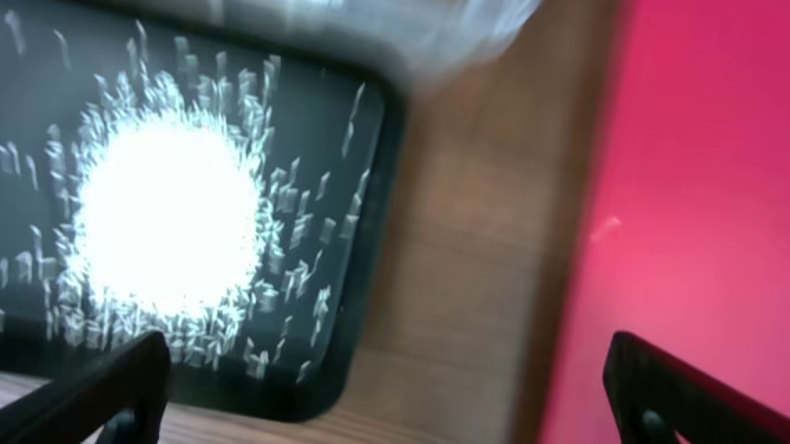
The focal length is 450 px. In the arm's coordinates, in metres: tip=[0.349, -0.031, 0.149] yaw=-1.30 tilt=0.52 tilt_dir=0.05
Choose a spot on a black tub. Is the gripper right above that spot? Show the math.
Black tub: pixel (372, 224)
Spot straight below the gripper: (356, 270)
Gap right in the picture: about 0.008 m
Gap up in the picture: about 0.026 m
Picture right, in the arm's axes = (cos(yaw), sin(yaw)) = (cos(-1.30), sin(-1.30)) = (0.267, -0.964)
Picture up, in the arm's axes = (-sin(yaw), cos(yaw)) = (0.964, 0.267)
Move = gap right * picture right + gap up * picture up = 0.008 * (0.267, -0.964) + 0.026 * (0.964, 0.267) = (0.027, -0.001) m
Target = tip + move = (0.349, -0.031) + (0.027, -0.001) = (0.376, -0.032) m
Length of the move = sqrt(0.027^2 + (-0.001)^2) = 0.027 m
Lined up (within 0.02 m)? 0.027 >= 0.02, so no
